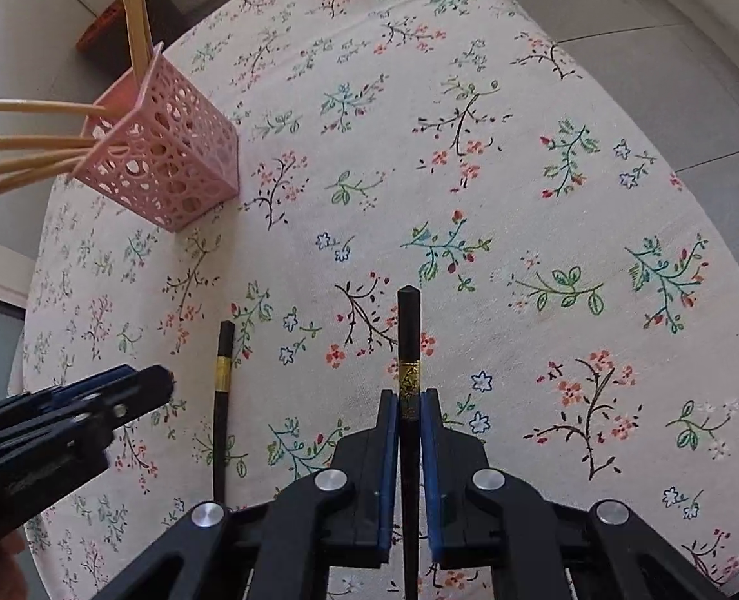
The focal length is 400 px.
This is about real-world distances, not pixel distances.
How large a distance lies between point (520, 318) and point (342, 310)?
88 millimetres

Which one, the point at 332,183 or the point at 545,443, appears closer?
the point at 545,443

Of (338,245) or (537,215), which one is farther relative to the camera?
(338,245)

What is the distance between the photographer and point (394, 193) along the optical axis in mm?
211

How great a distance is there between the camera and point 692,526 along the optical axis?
0.369 ft

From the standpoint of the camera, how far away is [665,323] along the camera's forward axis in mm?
143

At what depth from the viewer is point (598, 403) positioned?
147 millimetres

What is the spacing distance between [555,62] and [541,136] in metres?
0.065

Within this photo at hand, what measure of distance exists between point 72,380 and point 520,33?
0.458 m

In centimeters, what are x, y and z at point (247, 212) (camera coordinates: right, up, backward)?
(-8.0, 5.6, -24.7)

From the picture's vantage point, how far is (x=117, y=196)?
217 mm

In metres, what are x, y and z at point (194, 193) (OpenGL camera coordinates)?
(-0.119, 0.071, -0.243)

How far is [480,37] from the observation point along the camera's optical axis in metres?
0.224

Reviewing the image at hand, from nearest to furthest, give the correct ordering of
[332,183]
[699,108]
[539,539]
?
[539,539]
[332,183]
[699,108]

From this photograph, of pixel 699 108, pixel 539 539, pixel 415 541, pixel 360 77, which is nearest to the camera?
pixel 539 539

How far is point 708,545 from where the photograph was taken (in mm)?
105

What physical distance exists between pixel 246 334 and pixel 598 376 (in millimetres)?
185

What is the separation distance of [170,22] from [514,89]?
91.5 cm

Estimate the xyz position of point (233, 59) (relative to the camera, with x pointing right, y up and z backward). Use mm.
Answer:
(-136, 227, -313)

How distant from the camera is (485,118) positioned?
204mm

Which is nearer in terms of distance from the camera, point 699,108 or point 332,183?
point 332,183

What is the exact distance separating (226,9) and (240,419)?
0.429m

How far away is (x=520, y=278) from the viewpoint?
17.5cm
